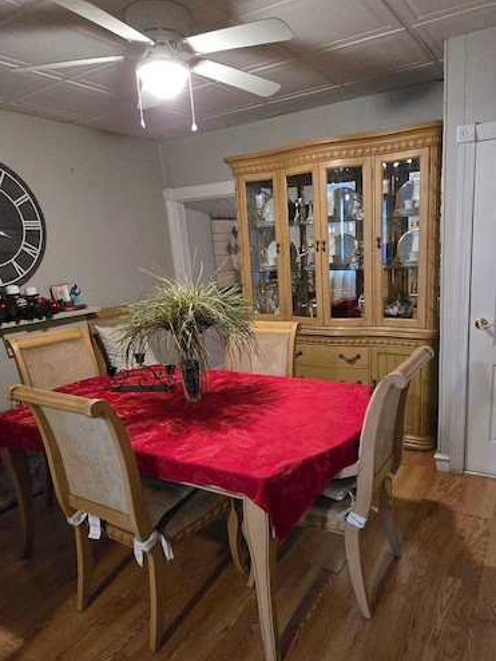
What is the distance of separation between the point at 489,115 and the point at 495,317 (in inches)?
41.4

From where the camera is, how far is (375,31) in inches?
86.9

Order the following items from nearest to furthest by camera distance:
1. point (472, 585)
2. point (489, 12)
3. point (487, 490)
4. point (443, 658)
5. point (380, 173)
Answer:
point (443, 658), point (472, 585), point (489, 12), point (487, 490), point (380, 173)

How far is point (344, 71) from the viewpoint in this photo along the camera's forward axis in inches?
107

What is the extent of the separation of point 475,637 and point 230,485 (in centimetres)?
109

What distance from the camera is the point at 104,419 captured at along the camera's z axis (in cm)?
136

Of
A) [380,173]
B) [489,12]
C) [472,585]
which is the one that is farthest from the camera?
[380,173]

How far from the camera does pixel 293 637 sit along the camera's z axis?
1.57 metres

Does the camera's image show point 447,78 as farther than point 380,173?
No

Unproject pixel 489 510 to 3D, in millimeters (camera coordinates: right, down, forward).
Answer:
(1298, 970, 2225)

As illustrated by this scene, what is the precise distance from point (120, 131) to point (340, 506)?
345 cm

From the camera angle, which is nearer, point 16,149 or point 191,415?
point 191,415

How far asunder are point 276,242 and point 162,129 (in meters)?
1.41

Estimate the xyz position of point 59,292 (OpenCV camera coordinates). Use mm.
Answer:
(-1385, -263, 3350)

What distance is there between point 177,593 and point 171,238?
3247 millimetres

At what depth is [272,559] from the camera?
1.40 m

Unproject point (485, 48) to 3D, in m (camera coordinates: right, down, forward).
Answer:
(1.21, -1.40, 2.23)

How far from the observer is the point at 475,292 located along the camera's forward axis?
95.4 inches

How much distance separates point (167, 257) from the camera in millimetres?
4360

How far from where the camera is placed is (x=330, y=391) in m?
1.97

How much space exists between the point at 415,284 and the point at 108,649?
2555mm

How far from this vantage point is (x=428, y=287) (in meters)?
2.76

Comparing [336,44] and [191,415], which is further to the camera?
[336,44]
